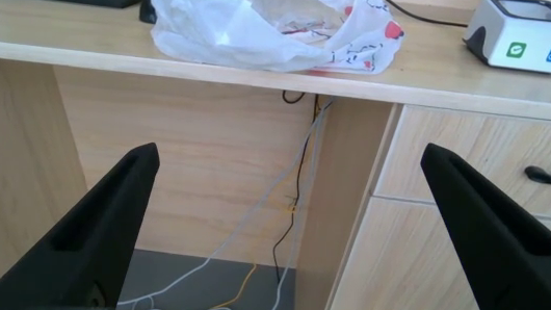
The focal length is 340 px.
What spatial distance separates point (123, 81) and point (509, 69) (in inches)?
33.48

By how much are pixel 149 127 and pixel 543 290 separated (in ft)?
3.281

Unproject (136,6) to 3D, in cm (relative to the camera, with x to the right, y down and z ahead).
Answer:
(-22.1, -23.5, 53.8)

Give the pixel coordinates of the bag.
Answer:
[268,21]

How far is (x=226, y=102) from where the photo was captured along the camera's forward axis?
0.904m

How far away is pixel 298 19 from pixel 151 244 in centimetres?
106.4

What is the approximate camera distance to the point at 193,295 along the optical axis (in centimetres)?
112.9

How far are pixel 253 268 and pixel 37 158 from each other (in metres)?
0.765

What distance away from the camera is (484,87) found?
14.52 inches

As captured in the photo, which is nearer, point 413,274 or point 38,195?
point 413,274

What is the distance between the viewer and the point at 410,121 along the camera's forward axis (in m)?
0.372

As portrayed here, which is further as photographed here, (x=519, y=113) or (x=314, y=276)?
(x=314, y=276)

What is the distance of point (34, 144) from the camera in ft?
2.842

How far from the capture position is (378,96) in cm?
35.4

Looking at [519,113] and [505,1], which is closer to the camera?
[519,113]

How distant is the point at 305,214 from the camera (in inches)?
41.97

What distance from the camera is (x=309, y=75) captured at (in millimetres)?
347

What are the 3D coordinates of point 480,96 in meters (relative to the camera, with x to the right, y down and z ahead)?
(0.210, -0.060, 0.350)
